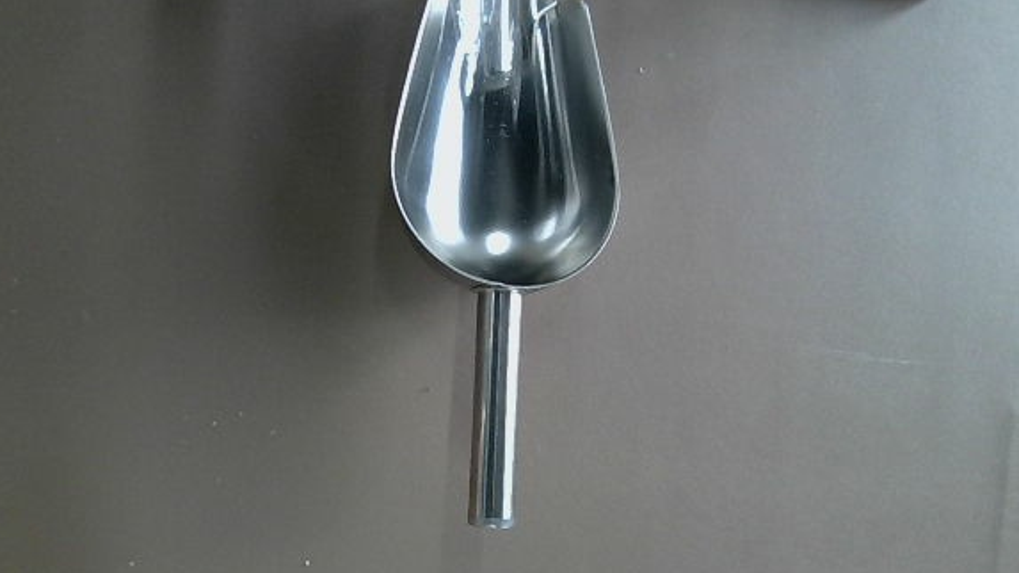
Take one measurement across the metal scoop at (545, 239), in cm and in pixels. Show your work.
Actual size ≈ 7.6 cm
Opposite edges: (432, 255), (610, 230)
Size in the image = √((610 - 432)² + (255 - 230)²) = 180 px
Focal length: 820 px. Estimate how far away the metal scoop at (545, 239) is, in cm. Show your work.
Depth = focal length · actual size / size in the image = 820 · 7.6 / 180 = 34.6 cm
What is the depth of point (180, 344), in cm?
34.2
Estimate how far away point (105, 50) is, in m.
0.334
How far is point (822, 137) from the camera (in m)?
0.423
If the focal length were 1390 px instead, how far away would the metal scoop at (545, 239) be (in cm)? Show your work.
Depth = focal length · actual size / size in the image = 1390 · 7.6 / 180 = 58.7 cm
